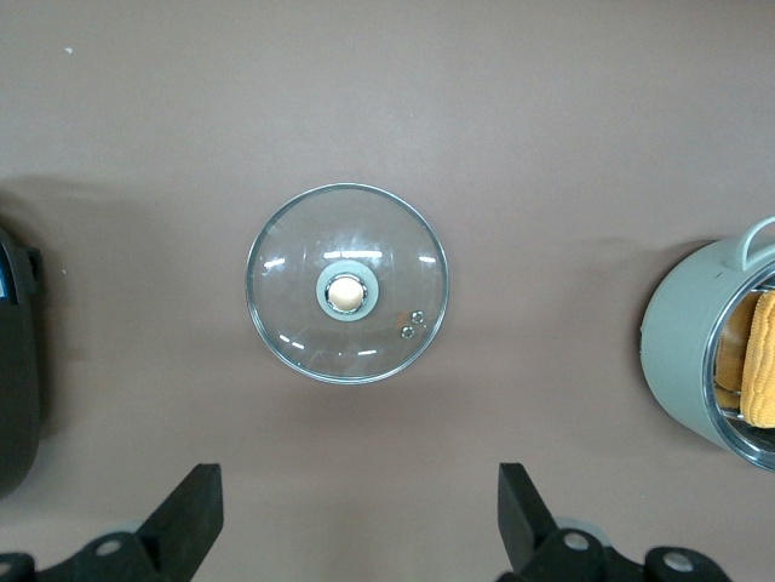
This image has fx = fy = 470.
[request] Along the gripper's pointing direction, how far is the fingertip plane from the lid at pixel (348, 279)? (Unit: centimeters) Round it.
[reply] 36
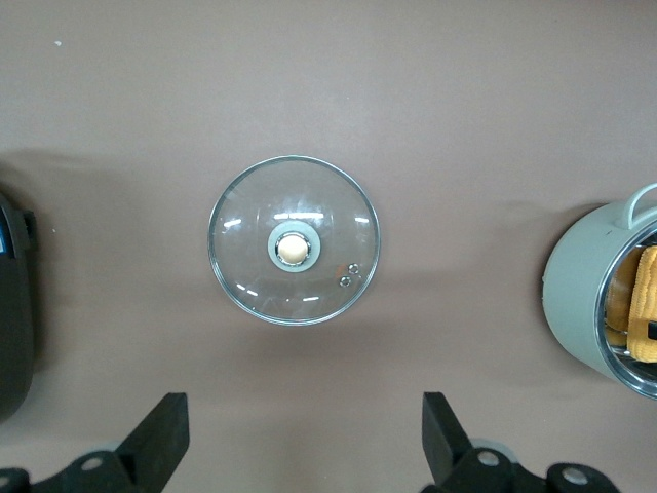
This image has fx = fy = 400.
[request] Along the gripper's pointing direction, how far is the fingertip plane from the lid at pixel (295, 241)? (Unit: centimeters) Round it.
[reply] 36
